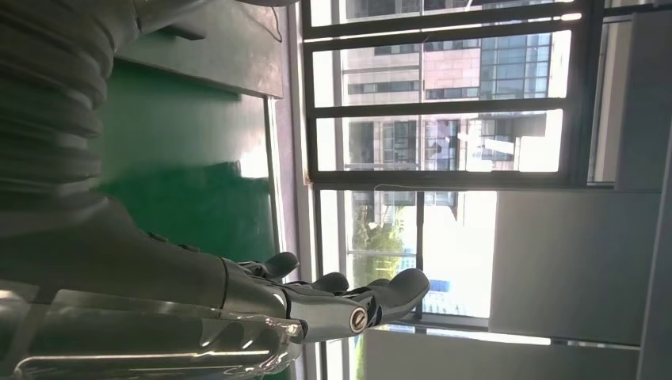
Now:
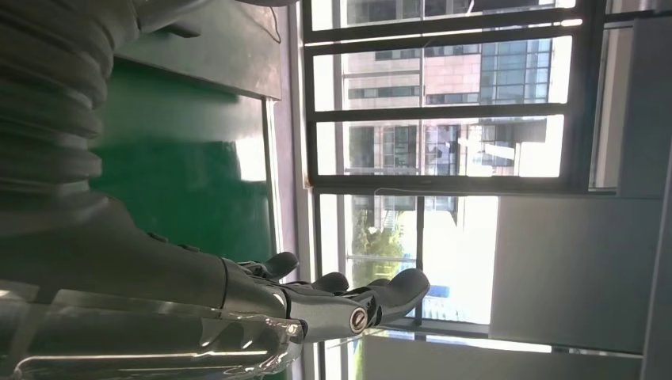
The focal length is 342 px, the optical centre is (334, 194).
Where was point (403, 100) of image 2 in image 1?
[403, 95]
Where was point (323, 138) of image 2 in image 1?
[323, 134]
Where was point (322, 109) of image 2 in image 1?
[322, 105]
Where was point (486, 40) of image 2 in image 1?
[485, 35]
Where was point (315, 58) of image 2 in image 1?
[315, 54]
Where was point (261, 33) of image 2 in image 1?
[262, 33]
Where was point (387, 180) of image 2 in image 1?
[387, 176]
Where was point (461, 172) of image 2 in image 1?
[461, 167]
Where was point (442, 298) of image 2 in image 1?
[442, 293]
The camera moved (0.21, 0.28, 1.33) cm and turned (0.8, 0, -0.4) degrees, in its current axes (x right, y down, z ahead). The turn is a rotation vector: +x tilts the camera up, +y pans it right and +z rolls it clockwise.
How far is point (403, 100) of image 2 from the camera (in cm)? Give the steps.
Same point in image 1: (403, 95)
Lens distortion: small
Corrected for the turn = (403, 95) rotated by (-0.8, 0, 0.4) degrees = (403, 101)
Shift in y = 101 − 100 = 1 px, too small to triangulate
Estimated depth ≈ 279.6 cm
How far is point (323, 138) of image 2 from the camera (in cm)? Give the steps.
Same point in image 1: (323, 134)
Lens distortion: small
Corrected for the turn = (323, 134) rotated by (-0.8, 0, 0.4) degrees = (323, 139)
Shift in y = 139 − 138 = 1 px, too small to triangulate
Estimated depth ≈ 304.0 cm
